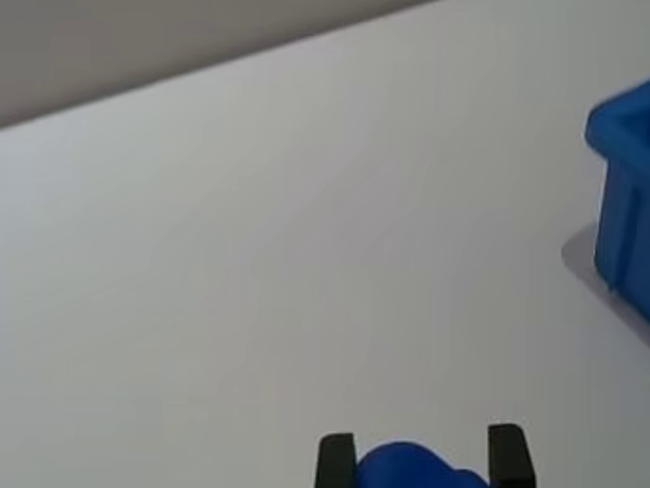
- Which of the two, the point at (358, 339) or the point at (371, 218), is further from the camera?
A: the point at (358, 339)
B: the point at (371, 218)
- B
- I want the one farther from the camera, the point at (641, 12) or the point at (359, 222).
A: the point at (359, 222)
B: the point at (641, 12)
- B
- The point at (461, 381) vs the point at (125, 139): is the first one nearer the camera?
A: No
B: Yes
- B
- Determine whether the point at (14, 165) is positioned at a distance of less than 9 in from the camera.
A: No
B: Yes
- A
